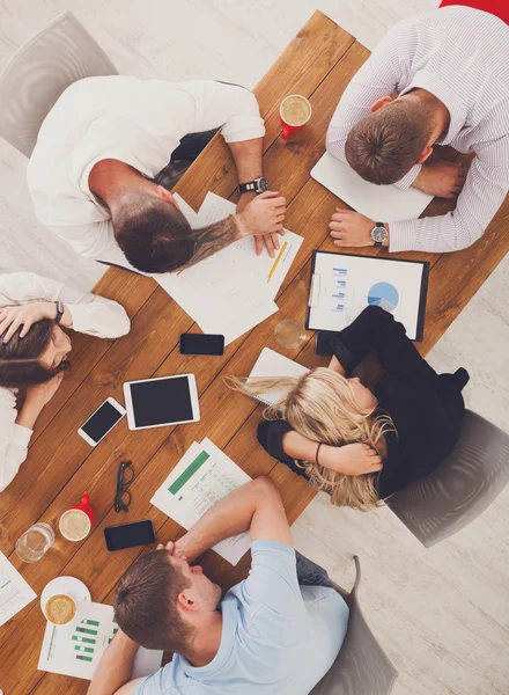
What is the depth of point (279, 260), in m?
1.99
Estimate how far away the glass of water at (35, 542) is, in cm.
196.0
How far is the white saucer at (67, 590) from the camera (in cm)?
196.2
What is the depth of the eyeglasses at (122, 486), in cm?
197.4
